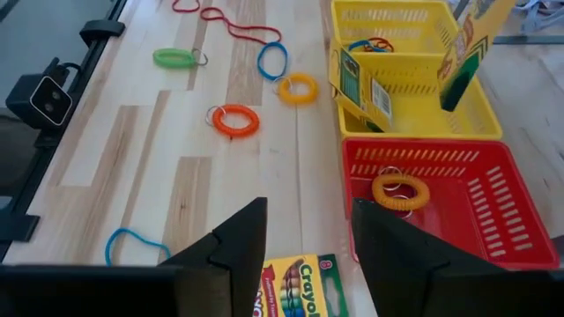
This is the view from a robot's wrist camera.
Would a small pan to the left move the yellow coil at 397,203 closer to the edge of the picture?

Yes.

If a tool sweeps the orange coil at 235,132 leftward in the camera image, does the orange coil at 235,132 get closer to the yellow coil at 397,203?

No.

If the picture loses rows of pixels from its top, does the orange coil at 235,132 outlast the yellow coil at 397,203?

No.

